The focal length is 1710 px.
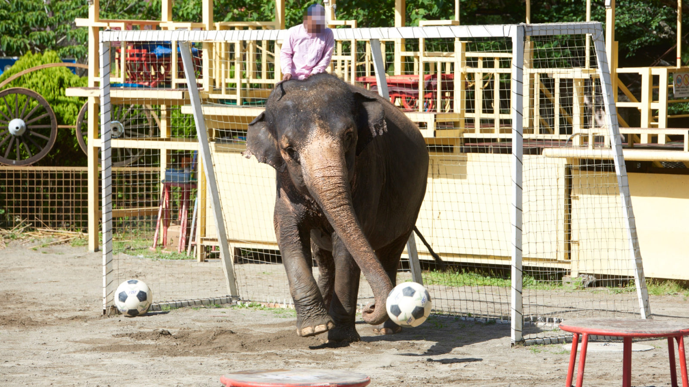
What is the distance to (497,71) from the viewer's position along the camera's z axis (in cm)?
2086

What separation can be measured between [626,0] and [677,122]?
2671mm

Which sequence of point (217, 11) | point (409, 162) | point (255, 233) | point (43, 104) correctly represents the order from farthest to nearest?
point (217, 11) → point (43, 104) → point (255, 233) → point (409, 162)

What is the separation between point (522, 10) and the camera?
37.6 metres

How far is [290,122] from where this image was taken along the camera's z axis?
43.1 feet

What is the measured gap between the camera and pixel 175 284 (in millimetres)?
22656

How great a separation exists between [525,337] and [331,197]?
3.95 m

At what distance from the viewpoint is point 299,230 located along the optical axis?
1435 cm

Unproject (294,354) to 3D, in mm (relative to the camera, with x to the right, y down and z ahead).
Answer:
(-416, 1334, 14156)

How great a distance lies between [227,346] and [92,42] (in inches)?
537

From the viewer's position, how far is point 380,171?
14.9m

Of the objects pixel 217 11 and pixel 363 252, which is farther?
pixel 217 11

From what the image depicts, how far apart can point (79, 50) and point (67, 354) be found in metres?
30.0

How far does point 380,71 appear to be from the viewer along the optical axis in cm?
1759

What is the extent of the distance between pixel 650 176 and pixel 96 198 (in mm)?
10273

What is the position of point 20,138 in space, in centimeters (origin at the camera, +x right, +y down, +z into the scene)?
(-592, -100, 3111)

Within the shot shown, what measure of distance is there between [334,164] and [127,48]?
15624mm

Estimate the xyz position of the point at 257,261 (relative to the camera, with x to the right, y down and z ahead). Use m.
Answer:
(-1.37, 1.07, 26.77)

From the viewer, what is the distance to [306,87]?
13516 mm

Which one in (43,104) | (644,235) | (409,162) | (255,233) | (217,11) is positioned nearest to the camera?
(409,162)

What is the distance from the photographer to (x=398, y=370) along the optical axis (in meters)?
13.1

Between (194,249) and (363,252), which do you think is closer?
(363,252)

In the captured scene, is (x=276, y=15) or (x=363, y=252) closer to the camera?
(x=363, y=252)
